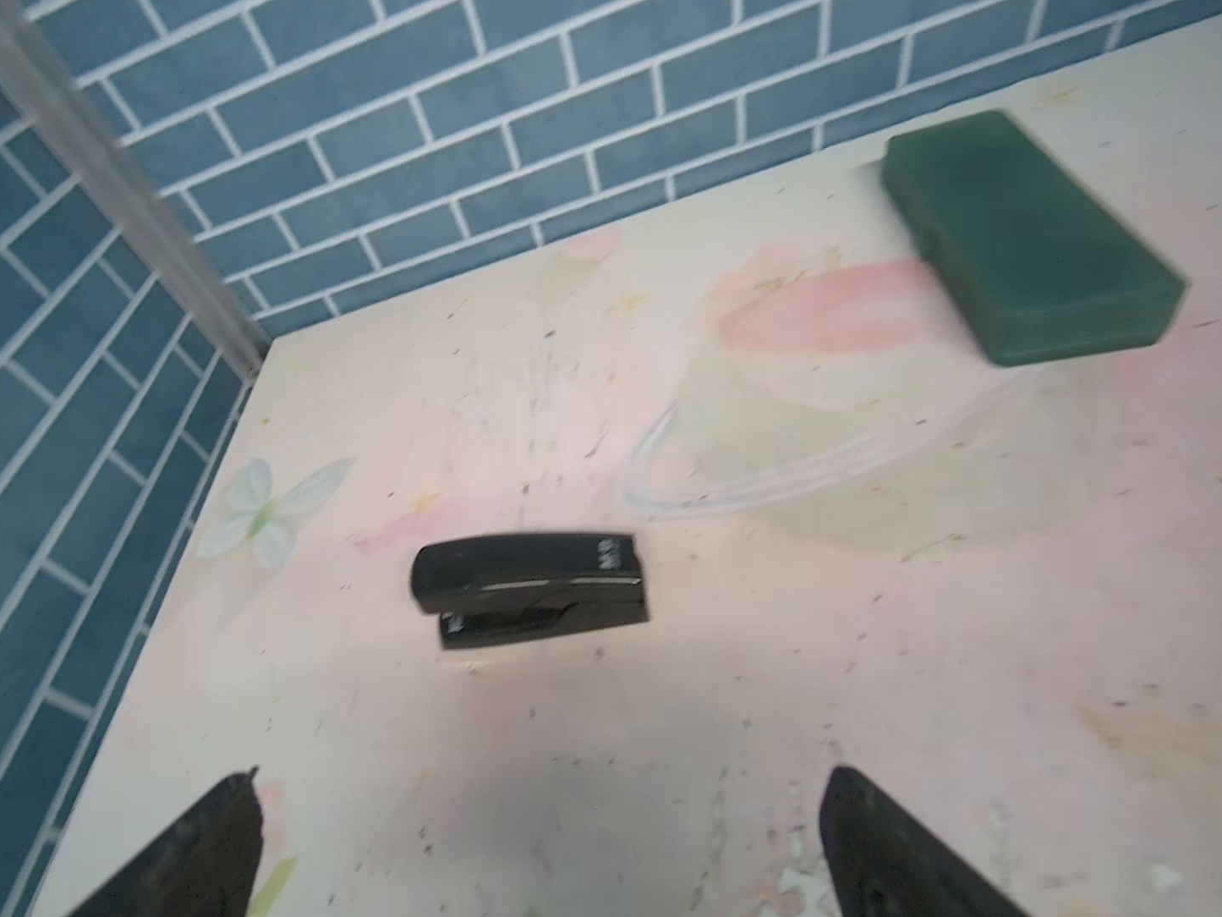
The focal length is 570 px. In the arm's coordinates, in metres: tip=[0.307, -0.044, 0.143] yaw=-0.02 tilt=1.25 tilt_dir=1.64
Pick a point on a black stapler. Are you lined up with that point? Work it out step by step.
Black stapler: at (526, 589)
Spot straight below the gripper: (649, 910)
Offset right in the image ~ -0.032 m
Offset up in the image ~ 0.099 m
Image right, in the arm's axes = (cos(yaw), sin(yaw)) = (cos(-0.02), sin(-0.02)) = (1.000, -0.020)
Image up, in the arm's axes = (-sin(yaw), cos(yaw)) = (0.020, 1.000)
Move = offset right * image right + offset up * image up = -0.032 * (1.000, -0.020) + 0.099 * (0.020, 1.000) = (-0.030, 0.100) m
New position = tip + move = (0.307, -0.044) + (-0.030, 0.100) = (0.277, 0.056) m
Length of the move = sqrt((-0.030)**2 + 0.100**2) = 0.104 m
Lined up (within 0.02 m)? 0.104 >= 0.02, so no
